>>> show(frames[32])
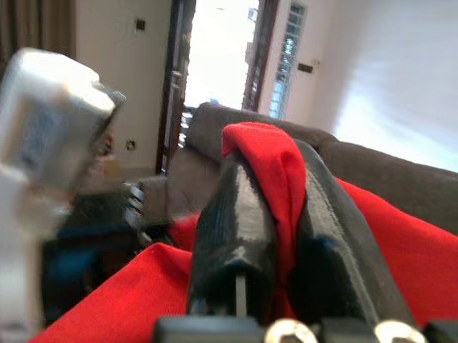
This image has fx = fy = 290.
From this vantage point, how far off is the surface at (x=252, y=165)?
0.064 meters

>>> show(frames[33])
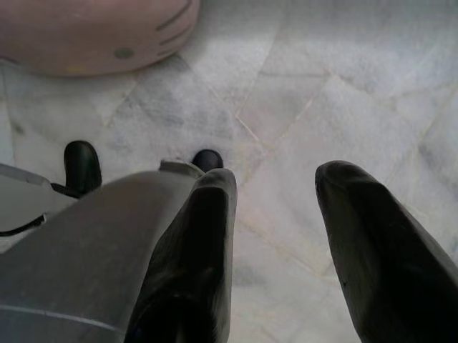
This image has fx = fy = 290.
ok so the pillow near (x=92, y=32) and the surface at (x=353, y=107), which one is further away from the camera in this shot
The surface at (x=353, y=107)

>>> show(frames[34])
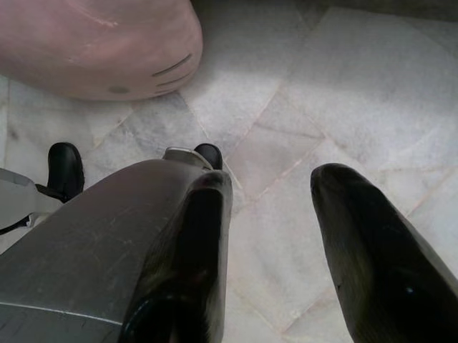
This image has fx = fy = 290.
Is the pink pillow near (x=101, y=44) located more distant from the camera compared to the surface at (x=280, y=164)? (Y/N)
N

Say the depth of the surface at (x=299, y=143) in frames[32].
0.074 meters

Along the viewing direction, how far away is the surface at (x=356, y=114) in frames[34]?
0.587 meters

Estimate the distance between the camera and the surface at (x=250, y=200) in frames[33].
0.632 meters

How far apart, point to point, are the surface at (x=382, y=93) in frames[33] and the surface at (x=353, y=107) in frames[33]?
0.067 meters

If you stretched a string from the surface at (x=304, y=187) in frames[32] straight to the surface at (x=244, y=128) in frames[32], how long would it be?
0.022 meters

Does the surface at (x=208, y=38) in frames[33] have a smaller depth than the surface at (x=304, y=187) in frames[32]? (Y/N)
N

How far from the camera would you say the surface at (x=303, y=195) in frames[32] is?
0.060 meters

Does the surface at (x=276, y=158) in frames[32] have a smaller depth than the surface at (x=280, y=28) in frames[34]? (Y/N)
Y

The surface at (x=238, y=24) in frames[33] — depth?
0.582 meters

